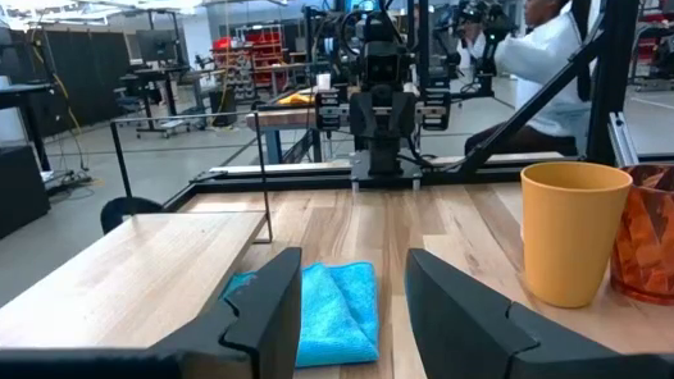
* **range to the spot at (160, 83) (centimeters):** 455.2
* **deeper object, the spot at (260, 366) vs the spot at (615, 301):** spot at (615, 301)
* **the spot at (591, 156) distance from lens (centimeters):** 71.5
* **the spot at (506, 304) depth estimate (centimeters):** 7.5
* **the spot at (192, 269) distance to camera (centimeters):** 42.1
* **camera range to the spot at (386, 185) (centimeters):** 74.7
